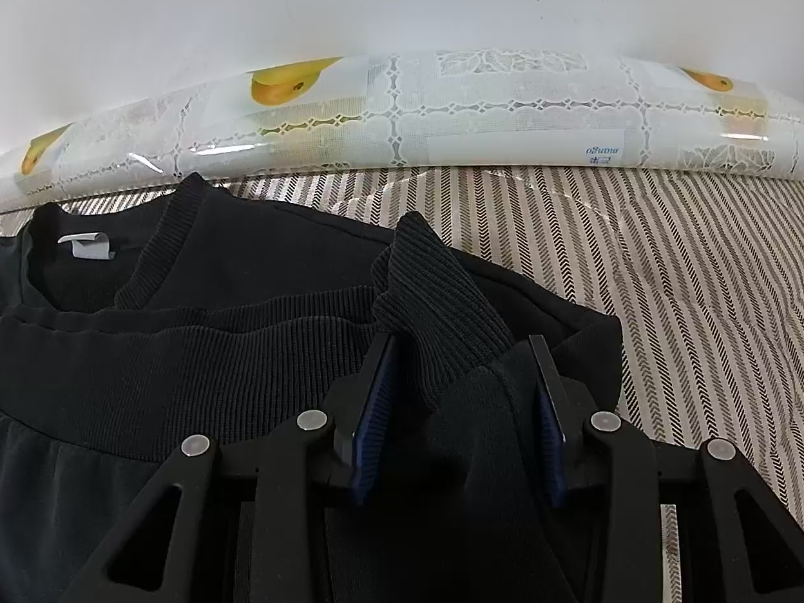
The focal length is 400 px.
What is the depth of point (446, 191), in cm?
19.2
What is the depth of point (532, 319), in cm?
13.6
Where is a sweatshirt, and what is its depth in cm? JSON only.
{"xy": [193, 323], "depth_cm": 12.9}
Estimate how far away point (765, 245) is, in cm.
17.0
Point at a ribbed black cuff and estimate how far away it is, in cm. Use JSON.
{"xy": [438, 297], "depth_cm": 11.7}
